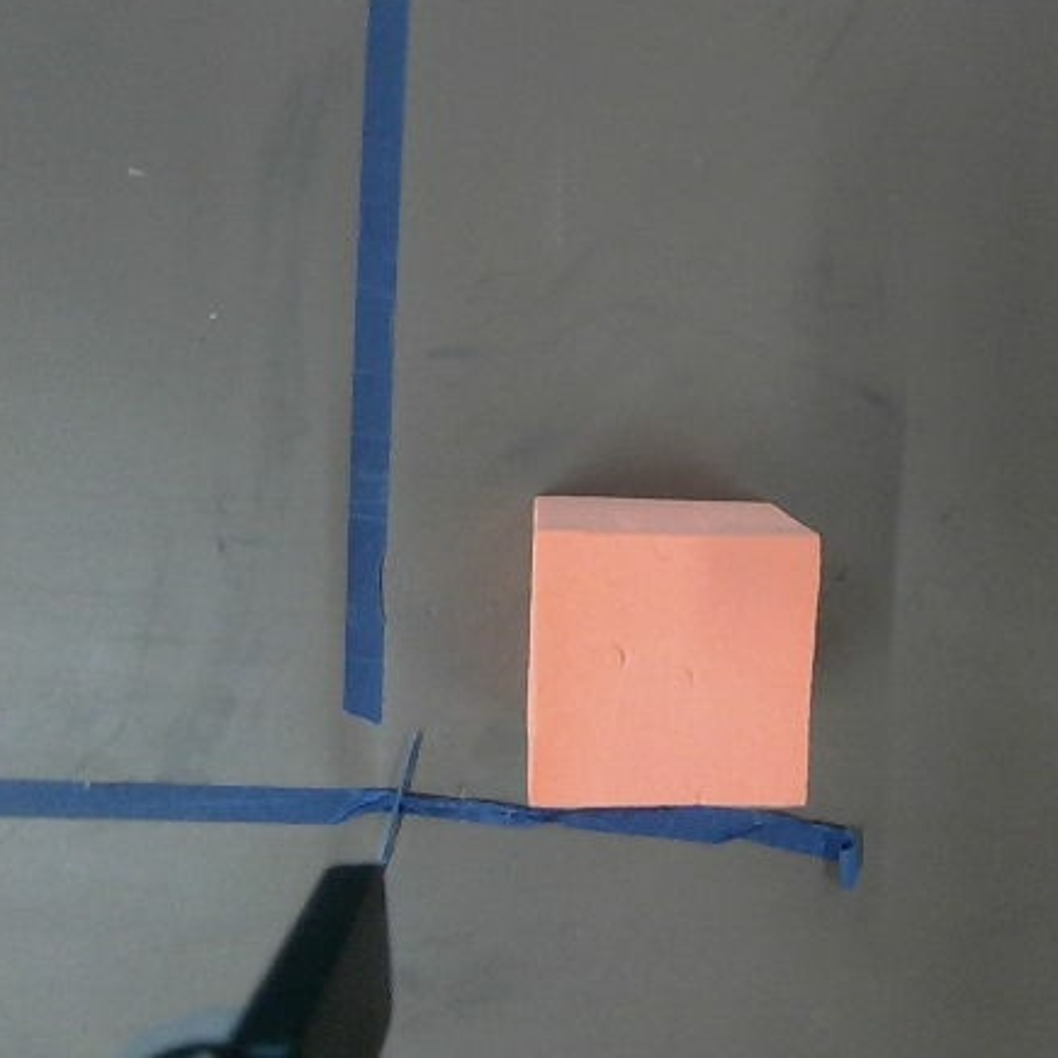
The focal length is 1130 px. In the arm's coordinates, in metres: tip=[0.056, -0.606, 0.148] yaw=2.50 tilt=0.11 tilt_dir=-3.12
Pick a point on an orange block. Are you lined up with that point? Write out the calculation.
Orange block: pixel (674, 609)
Spot straight below the gripper: (666, 736)
Gap right in the image ~ 0.002 m
Gap up in the image ~ 0.028 m
Image right, in the arm's axes = (cos(yaw), sin(yaw)) = (cos(2.50), sin(2.50)) = (-0.801, 0.598)
Image up, in the arm's axes = (-sin(yaw), cos(yaw)) = (-0.598, -0.801)
Move = gap right * image right + gap up * image up = 0.002 * (-0.801, 0.598) + 0.028 * (-0.598, -0.801) = (-0.018, -0.021) m
Target = tip + move = (0.056, -0.606) + (-0.018, -0.021) = (0.038, -0.627) m
Distance to move = sqrt((-0.018)**2 + (-0.021)**2) = 0.028 m
Lined up (within 0.02 m)? 0.028 >= 0.02, so no
